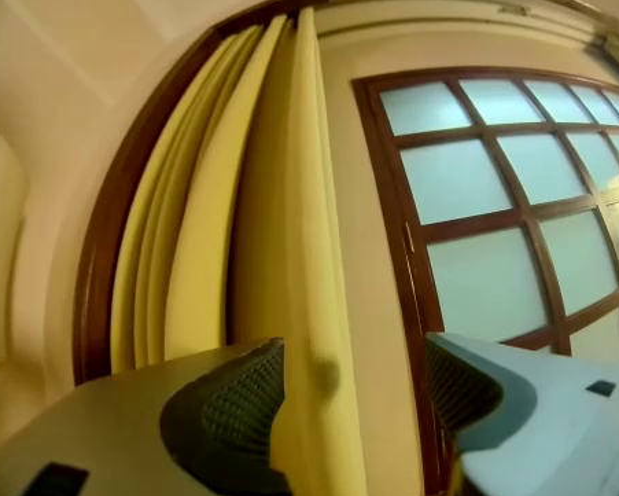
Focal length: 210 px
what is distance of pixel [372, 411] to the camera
Depth: 32.8cm.
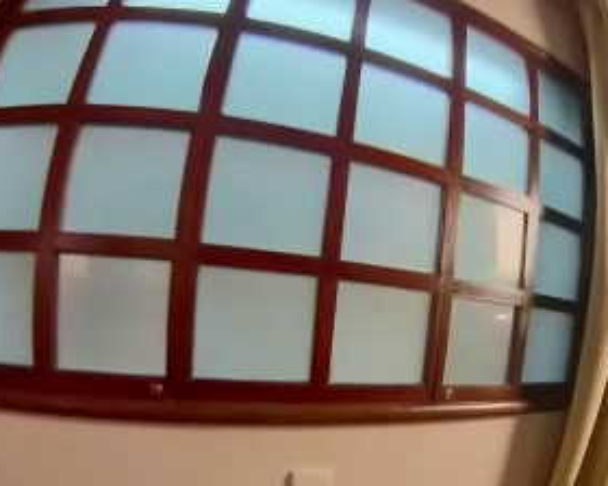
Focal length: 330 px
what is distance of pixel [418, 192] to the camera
Depth: 73.6cm.
